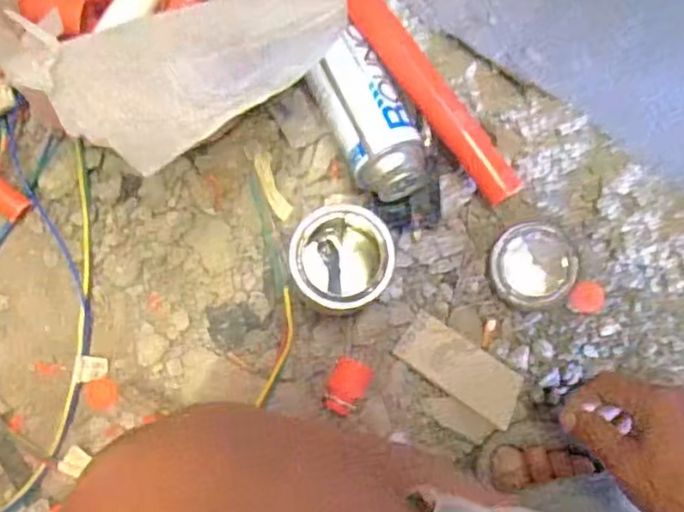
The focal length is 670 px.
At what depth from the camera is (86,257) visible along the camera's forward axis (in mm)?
638

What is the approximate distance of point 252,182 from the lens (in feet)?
2.15

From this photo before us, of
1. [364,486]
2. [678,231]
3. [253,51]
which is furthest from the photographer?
[678,231]

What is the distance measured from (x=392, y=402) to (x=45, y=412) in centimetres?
32.4

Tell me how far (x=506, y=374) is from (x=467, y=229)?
138 mm

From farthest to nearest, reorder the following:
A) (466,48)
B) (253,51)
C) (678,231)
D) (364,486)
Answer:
(466,48)
(678,231)
(253,51)
(364,486)

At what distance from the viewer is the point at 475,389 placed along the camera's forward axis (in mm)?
595

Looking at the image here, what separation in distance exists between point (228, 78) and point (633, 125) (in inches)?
13.16

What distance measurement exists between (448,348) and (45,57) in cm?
40.4

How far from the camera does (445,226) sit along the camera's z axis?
63.6cm

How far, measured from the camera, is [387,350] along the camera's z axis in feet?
2.03

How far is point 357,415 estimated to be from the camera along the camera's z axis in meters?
0.62

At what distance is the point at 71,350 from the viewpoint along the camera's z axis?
0.64 meters

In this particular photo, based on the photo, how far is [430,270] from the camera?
0.63m

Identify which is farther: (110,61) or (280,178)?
(280,178)

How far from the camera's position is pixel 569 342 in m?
0.60

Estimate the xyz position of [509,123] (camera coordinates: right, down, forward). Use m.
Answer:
(0.148, -0.117, 0.589)

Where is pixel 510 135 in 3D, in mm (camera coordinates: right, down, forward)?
(149, -107, 593)

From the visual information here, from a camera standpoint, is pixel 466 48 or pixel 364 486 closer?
pixel 364 486

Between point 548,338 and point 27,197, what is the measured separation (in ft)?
1.65

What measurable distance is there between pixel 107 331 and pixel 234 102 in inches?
13.51

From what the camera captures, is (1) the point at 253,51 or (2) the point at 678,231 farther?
(2) the point at 678,231

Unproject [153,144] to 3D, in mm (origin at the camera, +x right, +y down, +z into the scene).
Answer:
(-104, -61, 369)
